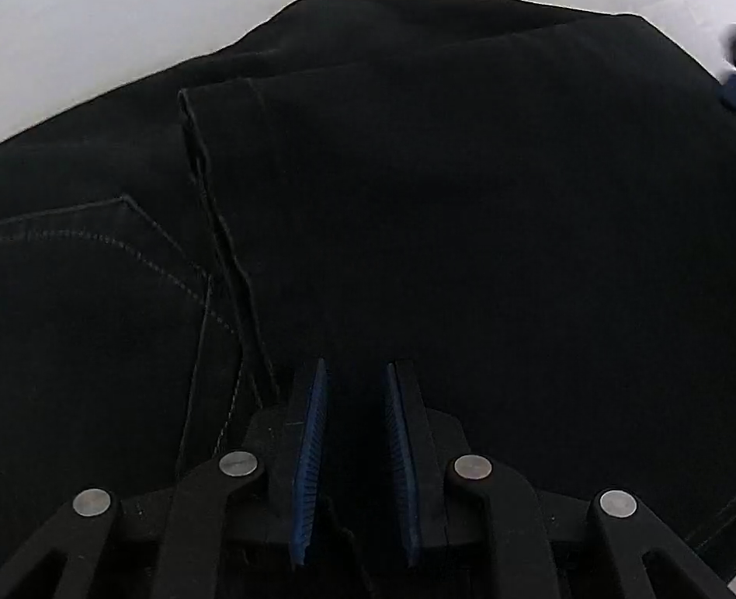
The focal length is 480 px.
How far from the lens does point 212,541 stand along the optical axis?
0.062 metres

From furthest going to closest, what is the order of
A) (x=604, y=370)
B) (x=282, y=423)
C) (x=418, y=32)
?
(x=418, y=32)
(x=604, y=370)
(x=282, y=423)

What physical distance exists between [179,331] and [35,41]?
26.5 cm

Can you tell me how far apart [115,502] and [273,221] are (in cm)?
10.4

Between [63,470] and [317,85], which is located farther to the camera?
[317,85]

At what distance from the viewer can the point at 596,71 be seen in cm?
18.6

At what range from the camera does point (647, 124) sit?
178 mm

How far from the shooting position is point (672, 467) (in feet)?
0.416

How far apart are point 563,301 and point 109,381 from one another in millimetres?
145

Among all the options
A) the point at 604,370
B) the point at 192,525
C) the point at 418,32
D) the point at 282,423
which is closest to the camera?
the point at 192,525

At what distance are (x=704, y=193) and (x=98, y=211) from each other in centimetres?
25.1

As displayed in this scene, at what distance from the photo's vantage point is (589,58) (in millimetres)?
189

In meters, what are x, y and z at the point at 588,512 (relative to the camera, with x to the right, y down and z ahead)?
(0.039, 0.039, 0.073)

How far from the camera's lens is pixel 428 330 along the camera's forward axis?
0.139m

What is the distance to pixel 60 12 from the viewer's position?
245mm

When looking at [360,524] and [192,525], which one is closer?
[192,525]

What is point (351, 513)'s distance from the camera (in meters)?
0.112

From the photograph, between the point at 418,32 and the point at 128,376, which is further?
the point at 418,32

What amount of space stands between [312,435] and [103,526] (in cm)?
4.5

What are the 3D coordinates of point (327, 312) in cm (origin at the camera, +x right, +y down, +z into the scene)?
(-1.2, 0.4, 14.0)

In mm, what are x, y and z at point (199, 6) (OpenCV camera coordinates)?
(-106, -182, 246)

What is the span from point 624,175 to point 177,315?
0.172m

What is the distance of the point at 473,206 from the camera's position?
157mm
